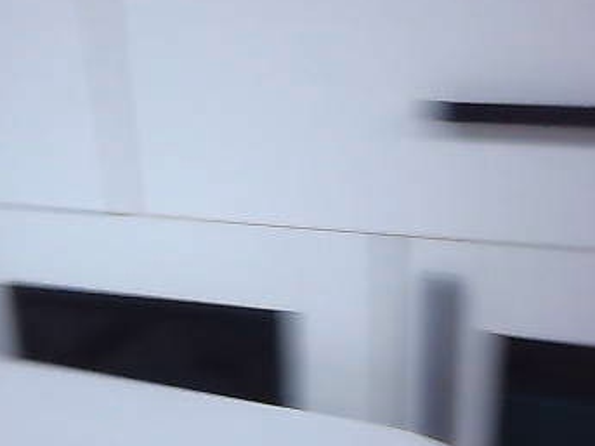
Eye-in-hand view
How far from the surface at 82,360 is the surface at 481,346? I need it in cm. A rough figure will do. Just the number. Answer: 33
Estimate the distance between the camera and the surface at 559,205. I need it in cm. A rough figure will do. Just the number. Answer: 54
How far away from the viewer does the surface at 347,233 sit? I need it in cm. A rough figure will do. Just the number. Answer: 57
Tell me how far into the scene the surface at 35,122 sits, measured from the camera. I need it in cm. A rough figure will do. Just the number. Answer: 59
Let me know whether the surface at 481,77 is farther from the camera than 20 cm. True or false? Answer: true
